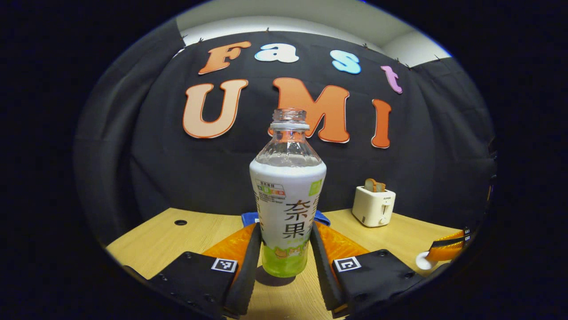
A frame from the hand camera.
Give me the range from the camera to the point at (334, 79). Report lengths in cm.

About 53.8cm from the camera.

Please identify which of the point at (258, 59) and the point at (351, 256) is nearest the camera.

Going with the point at (351, 256).

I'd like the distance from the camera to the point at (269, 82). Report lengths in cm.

The camera is 51.1cm from the point at (269, 82).

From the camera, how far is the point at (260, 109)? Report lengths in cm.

Estimated at 49.5cm.

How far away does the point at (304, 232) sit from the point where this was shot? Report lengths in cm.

10.8cm or so.

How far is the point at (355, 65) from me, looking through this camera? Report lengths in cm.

Approximately 56.1cm.

